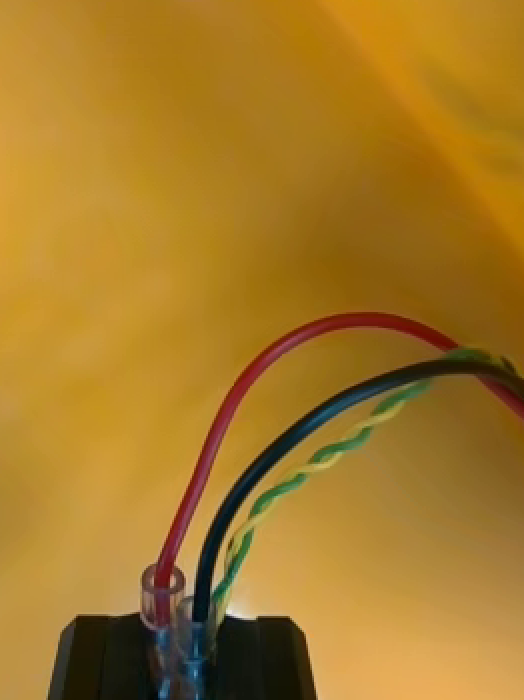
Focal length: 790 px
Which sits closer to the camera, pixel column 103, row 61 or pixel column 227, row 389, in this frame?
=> pixel column 103, row 61
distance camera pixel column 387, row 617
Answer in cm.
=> 14.4
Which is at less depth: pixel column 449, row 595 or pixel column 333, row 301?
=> pixel column 333, row 301
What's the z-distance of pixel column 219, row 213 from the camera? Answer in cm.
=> 11.2
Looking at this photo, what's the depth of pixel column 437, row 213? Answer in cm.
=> 11.6
